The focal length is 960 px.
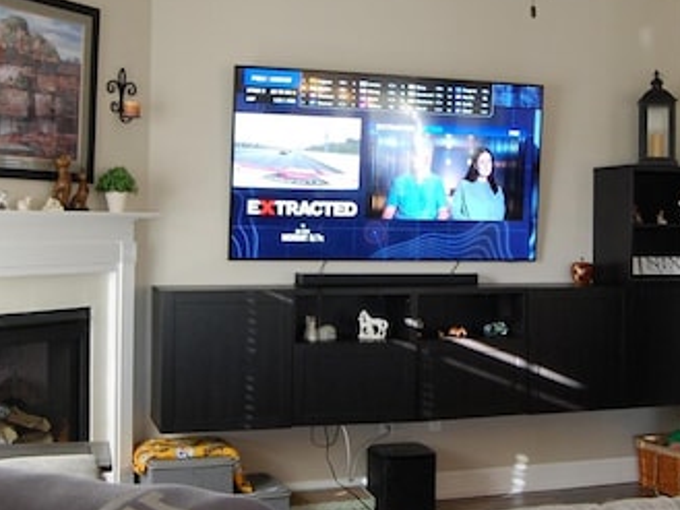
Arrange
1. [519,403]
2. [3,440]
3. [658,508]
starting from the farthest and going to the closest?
1. [519,403]
2. [3,440]
3. [658,508]

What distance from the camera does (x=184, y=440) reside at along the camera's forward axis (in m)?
4.61

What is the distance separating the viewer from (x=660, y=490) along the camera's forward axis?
513 centimetres

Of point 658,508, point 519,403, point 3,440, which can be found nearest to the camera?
point 658,508

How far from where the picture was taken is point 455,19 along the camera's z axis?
5126 millimetres

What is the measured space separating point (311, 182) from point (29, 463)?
2.24m

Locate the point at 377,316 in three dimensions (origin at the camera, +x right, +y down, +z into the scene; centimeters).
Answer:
(19, 32, 497)

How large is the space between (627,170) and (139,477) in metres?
2.91

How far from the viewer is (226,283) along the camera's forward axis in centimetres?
484

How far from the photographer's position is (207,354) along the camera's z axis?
4491 millimetres

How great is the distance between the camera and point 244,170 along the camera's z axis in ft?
15.5

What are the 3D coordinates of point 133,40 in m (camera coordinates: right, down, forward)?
(-0.99, -1.03, 4.60)

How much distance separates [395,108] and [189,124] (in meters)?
1.05

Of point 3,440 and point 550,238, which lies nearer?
point 3,440

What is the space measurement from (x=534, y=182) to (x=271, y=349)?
1711mm

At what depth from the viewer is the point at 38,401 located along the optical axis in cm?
440

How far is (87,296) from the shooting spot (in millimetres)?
4405

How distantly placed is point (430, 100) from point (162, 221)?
4.94ft

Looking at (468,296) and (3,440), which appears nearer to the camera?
(3,440)

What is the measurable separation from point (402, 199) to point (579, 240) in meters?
1.12

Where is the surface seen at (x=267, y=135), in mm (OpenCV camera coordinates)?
(-355, -594, 4741)

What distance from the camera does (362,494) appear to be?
4955mm
